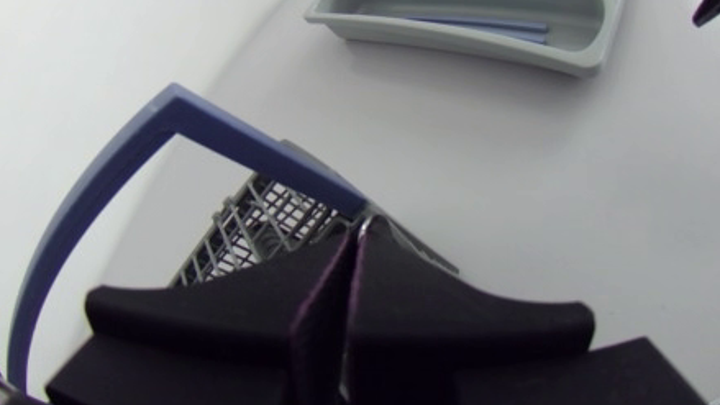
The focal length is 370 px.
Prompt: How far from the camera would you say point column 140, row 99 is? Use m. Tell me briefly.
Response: Point column 140, row 99 is at a depth of 0.574m.

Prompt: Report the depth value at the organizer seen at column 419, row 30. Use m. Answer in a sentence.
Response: The distance from the camera to the organizer seen at column 419, row 30 comes out to 0.300m.

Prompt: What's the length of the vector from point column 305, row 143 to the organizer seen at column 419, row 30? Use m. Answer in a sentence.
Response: Going straight from point column 305, row 143 to the organizer seen at column 419, row 30 covers 0.173m.

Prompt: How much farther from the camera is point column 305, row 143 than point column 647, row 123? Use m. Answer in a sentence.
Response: Point column 305, row 143 sits deeper in the scene than point column 647, row 123, by 0.203m.

